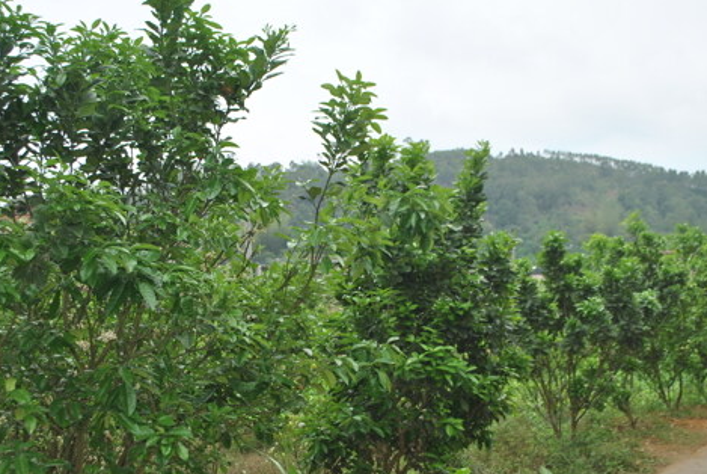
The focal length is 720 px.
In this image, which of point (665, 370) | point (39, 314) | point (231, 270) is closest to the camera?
point (39, 314)

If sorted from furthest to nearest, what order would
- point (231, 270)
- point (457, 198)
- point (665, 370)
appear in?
point (665, 370)
point (457, 198)
point (231, 270)

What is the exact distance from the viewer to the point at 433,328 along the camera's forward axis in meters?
5.51

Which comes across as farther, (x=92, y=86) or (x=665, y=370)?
(x=665, y=370)

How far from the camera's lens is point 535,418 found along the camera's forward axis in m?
10.9

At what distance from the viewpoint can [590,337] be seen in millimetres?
9030

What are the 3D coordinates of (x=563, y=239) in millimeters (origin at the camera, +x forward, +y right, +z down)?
(9202, 2660, 31)

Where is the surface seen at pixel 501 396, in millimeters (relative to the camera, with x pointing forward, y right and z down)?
(5854, 1203, 1296)

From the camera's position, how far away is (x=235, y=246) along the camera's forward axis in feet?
12.5

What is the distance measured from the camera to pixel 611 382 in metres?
9.54

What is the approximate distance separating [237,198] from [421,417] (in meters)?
2.62

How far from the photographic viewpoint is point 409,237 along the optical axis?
4205 mm

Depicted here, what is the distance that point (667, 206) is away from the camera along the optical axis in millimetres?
57884

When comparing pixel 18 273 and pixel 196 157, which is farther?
pixel 196 157

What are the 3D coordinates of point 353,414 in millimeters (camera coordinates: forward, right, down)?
(5167, 0, 1277)

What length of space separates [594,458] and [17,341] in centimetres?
722

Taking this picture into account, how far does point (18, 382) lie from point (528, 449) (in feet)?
24.5

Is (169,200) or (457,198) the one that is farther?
(457,198)

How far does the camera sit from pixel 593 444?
29.3ft

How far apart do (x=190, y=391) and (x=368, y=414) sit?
2.15 m

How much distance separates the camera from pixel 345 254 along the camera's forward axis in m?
4.00

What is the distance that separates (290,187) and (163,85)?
2.85ft

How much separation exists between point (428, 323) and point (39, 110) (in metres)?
3.24
